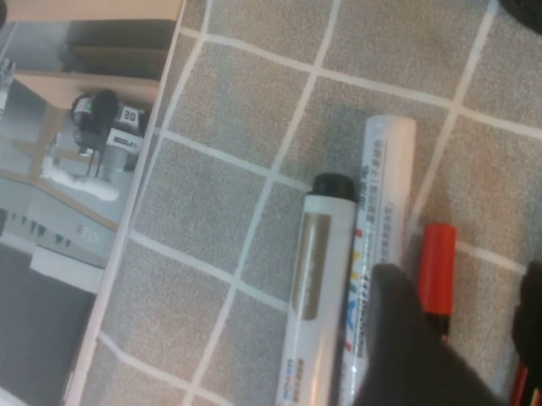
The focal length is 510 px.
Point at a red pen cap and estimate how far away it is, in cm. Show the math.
Pixel: (435, 283)
Edges: (434, 313), (439, 223)
Size in the image = √((439 - 434)² + (313 - 223)²) = 90 px
Actual size ≈ 2.6 cm
Distance = focal length · actual size / size in the image = 510 · 2.6 / 90 = 14.7 cm
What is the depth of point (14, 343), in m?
0.20
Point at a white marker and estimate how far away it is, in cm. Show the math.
Pixel: (390, 134)
Edges: (353, 259), (401, 264)
Size in the image = √((401 - 353)² + (264 - 259)²) = 48 px
Actual size ≈ 1.4 cm
Distance = focal length · actual size / size in the image = 510 · 1.4 / 48 = 14.9 cm
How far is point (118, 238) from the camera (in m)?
0.19
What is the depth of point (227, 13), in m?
0.18
